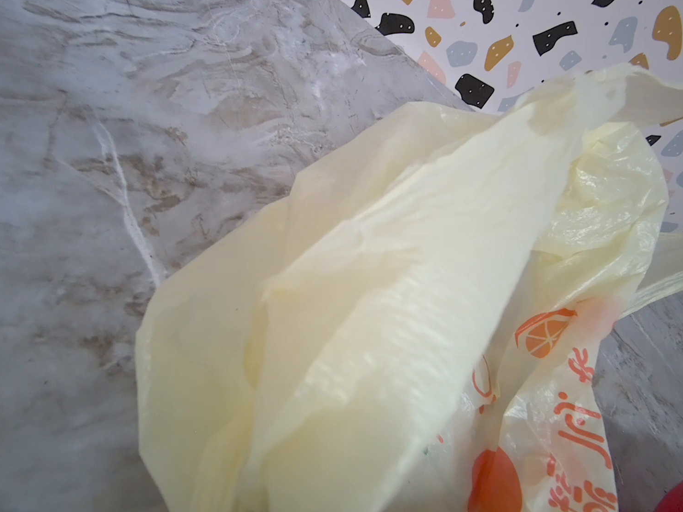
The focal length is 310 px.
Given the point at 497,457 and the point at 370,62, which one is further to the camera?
the point at 370,62

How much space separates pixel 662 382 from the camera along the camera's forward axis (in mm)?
418

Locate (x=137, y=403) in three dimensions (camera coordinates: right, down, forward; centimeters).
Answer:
(-8.5, 5.8, 11.8)

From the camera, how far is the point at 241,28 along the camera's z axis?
10.05 inches

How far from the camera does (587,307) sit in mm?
232

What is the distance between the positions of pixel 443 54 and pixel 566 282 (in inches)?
13.85

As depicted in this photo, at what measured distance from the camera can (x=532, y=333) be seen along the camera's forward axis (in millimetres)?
227

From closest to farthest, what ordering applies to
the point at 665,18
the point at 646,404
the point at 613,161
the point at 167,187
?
the point at 167,187 < the point at 613,161 < the point at 646,404 < the point at 665,18

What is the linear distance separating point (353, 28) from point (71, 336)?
0.394 m

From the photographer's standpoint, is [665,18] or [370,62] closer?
[370,62]

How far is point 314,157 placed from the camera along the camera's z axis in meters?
0.239

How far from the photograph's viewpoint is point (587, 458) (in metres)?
0.176

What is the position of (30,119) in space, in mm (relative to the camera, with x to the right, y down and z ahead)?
(-155, -64, 137)

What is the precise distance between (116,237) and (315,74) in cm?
22.5

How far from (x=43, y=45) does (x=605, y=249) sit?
0.371 m

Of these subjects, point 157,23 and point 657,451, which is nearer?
point 157,23

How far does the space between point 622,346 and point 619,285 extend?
222mm

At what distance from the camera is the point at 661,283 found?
248 mm

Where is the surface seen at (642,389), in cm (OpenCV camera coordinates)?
(32.4, 13.6, 38.0)

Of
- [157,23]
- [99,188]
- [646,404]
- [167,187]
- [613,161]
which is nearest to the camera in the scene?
[99,188]

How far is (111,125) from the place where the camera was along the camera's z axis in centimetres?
15.9

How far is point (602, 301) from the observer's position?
0.767 ft

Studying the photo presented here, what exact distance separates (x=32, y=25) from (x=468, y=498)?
0.352m
